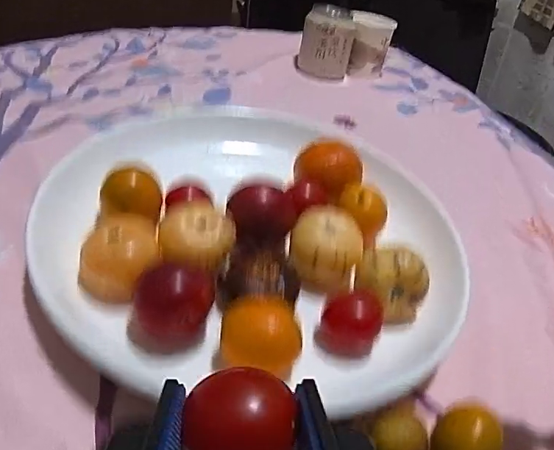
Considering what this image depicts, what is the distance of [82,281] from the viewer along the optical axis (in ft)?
0.715

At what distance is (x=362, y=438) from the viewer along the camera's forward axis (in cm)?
8.9

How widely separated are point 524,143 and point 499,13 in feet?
4.817

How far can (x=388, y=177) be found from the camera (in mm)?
332

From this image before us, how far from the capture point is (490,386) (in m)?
0.229

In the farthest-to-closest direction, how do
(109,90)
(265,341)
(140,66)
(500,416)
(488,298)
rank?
1. (140,66)
2. (109,90)
3. (488,298)
4. (500,416)
5. (265,341)

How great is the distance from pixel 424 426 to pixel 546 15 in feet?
5.579

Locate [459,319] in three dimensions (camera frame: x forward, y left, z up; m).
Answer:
(0.218, -0.096, -0.046)

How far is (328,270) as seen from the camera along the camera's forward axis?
244mm

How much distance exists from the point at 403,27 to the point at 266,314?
156.4cm

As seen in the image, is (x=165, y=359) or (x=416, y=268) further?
(x=416, y=268)

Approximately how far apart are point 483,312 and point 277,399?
217 millimetres

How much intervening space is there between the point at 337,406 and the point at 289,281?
0.079 m

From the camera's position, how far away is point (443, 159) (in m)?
0.444

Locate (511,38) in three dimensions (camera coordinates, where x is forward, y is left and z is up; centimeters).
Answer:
(158.0, -97.1, 79.2)

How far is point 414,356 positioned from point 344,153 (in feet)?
0.491

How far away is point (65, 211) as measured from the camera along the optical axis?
249mm

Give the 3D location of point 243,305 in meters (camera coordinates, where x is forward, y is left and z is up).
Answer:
(0.196, 0.015, -0.035)

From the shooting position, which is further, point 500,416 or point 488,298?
point 488,298

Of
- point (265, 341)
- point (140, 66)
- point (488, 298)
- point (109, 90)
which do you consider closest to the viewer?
point (265, 341)

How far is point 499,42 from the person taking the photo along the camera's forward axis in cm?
164.1

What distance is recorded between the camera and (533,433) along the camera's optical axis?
206mm

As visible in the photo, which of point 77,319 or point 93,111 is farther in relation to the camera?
point 93,111
